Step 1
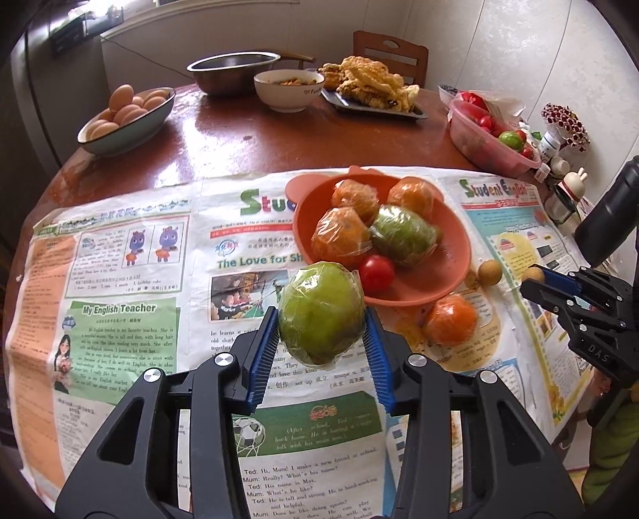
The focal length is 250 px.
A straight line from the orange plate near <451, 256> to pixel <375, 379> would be 16.1 cm long.
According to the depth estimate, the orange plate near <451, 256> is 20.3 cm from the camera.
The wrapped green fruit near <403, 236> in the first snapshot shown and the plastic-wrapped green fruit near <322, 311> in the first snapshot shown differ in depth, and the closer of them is the plastic-wrapped green fruit.
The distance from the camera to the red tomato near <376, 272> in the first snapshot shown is 16.6 cm.
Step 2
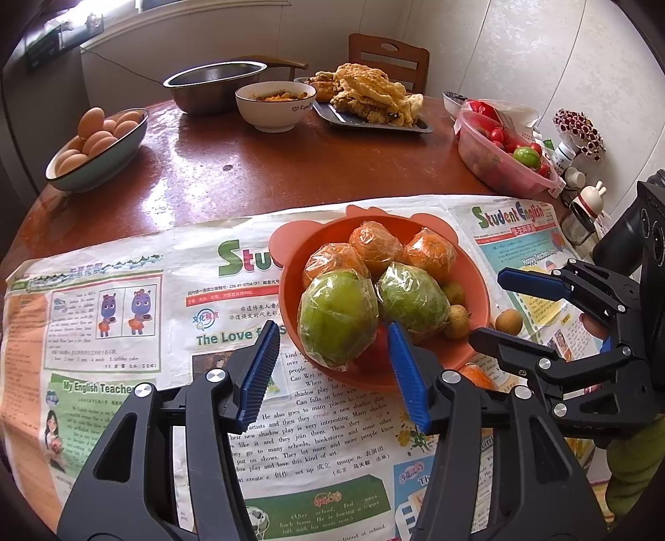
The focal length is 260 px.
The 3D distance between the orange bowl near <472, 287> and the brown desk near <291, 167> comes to 22.5 cm.
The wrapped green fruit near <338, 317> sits 11.6 cm from the camera.
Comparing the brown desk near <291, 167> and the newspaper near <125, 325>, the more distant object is the brown desk.
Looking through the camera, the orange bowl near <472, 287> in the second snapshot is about 18.7 cm away.
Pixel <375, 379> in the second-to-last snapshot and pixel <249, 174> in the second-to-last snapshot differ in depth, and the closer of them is pixel <375, 379> in the second-to-last snapshot.
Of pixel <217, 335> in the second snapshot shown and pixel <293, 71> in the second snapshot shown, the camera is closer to pixel <217, 335> in the second snapshot shown.
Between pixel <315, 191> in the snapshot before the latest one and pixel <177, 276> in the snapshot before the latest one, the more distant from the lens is pixel <315, 191> in the snapshot before the latest one.
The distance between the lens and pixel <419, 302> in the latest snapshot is 14.7 cm.
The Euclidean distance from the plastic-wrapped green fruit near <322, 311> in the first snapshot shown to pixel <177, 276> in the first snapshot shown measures 13.4 cm.
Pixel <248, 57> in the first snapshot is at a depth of 40.0 cm.
